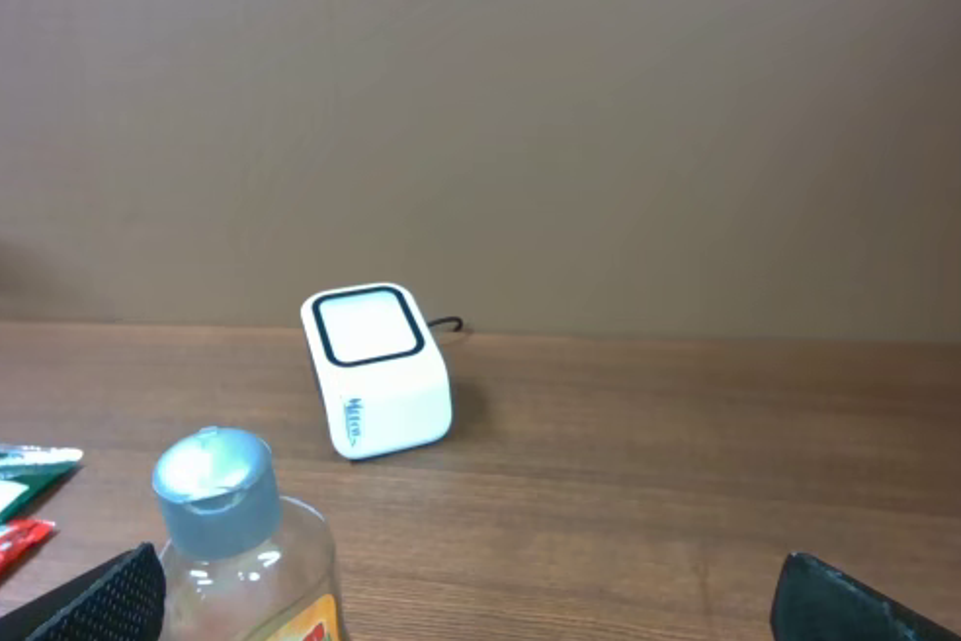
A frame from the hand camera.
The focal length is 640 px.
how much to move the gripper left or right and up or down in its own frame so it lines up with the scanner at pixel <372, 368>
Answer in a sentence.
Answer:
The gripper should go 7.0 cm left and 12.7 cm down.
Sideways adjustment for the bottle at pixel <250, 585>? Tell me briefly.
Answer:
Roughly 6.2 cm left.
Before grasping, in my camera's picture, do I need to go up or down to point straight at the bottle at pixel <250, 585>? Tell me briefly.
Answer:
Should be down.
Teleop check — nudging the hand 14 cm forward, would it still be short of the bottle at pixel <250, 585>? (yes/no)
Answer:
no
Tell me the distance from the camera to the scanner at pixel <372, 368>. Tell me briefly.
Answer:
Somewhere near 44.9 cm.
